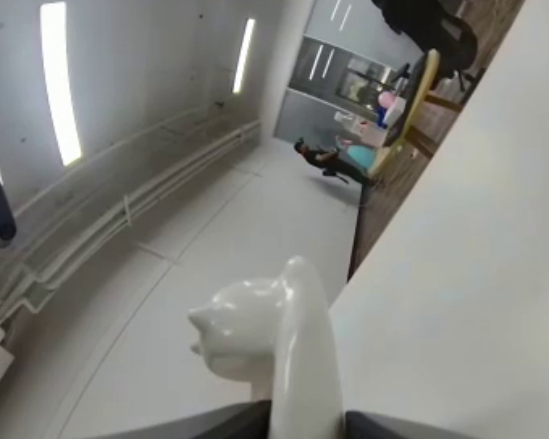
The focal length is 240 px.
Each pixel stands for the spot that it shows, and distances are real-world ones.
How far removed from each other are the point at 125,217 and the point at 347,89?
4394 millimetres

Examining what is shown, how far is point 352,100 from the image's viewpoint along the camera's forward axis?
465.6cm

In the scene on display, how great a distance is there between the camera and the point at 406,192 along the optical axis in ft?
8.32

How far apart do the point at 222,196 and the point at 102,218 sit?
193.0 cm

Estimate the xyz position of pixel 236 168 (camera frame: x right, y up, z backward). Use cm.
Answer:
(-71.1, 96.0, -468.6)

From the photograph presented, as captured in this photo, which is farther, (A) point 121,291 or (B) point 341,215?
(B) point 341,215

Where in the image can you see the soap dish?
(293, 393)

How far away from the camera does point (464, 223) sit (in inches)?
6.56

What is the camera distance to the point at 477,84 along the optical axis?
143.9cm

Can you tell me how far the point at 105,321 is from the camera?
6.738ft

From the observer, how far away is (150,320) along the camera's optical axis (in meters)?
2.18

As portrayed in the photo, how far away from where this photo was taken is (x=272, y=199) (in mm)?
4145

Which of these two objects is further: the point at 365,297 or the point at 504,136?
the point at 365,297

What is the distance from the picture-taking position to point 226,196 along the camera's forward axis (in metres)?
3.96

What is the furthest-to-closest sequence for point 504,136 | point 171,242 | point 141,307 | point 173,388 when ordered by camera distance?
point 171,242
point 141,307
point 173,388
point 504,136

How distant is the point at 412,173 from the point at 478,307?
9.628ft

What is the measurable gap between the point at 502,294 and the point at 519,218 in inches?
2.01

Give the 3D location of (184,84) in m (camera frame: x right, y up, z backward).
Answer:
(-1.556, 2.376, -4.116)
